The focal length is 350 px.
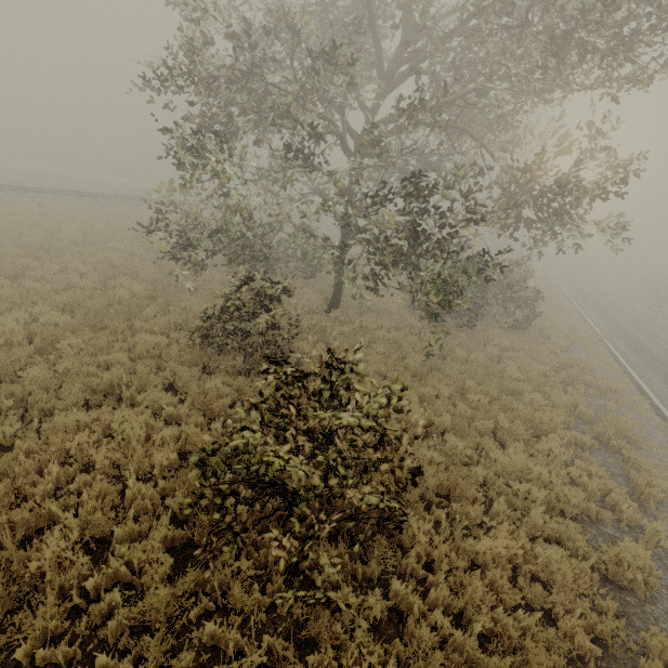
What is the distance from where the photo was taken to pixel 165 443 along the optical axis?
6.49 metres

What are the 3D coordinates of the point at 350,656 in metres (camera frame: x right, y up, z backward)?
(0.19, -3.78, -4.01)

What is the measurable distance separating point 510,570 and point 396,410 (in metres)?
3.90

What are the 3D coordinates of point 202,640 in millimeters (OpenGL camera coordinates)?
(-1524, -3565, -3964)

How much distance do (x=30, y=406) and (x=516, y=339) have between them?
17.7 metres

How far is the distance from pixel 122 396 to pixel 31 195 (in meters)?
25.4

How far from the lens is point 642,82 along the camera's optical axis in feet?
27.2

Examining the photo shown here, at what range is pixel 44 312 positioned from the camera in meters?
9.63

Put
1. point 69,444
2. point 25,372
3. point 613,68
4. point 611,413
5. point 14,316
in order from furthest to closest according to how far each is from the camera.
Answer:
point 611,413 → point 14,316 → point 613,68 → point 25,372 → point 69,444

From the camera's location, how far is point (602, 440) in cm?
986

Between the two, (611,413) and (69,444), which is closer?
(69,444)

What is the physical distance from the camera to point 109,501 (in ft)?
16.8

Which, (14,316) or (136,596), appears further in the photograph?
(14,316)

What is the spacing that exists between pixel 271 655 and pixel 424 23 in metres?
14.1

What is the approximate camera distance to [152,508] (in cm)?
530

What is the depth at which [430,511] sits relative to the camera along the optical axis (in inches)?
255

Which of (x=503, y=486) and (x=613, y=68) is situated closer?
(x=503, y=486)

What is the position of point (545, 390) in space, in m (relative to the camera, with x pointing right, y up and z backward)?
(7.25, -1.95, -11.98)

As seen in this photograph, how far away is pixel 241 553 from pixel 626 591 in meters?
6.22

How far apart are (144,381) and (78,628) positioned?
191 inches

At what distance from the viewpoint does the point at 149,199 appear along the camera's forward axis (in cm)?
3138

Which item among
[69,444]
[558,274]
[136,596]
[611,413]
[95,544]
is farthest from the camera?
[558,274]
